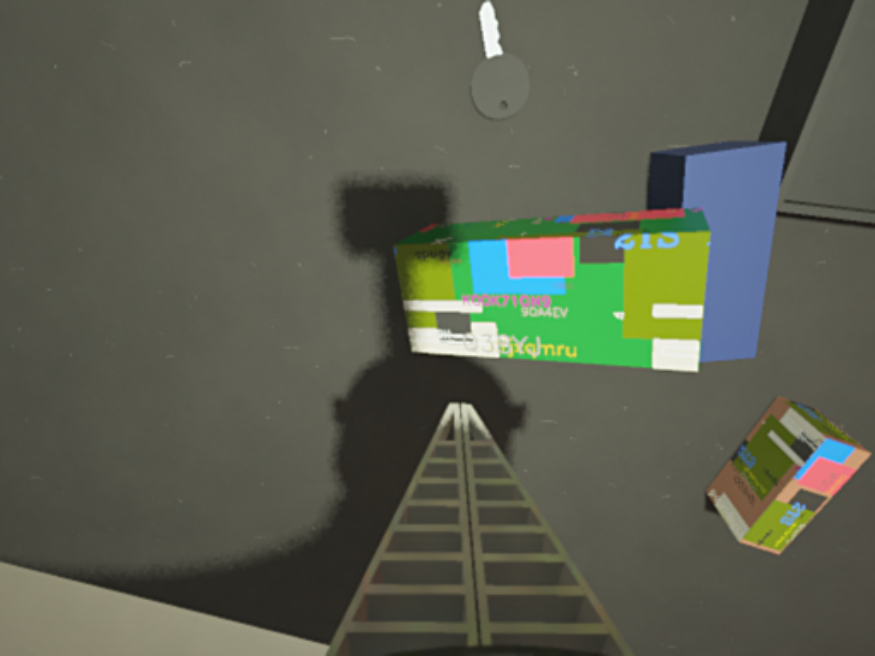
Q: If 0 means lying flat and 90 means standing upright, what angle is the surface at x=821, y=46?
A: ~90 degrees
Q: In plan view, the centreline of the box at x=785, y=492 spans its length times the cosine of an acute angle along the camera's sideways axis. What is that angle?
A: ~72 degrees
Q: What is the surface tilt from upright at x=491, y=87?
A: ~90 degrees
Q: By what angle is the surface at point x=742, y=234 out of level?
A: ~0 degrees
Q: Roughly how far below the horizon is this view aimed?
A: ~66 degrees
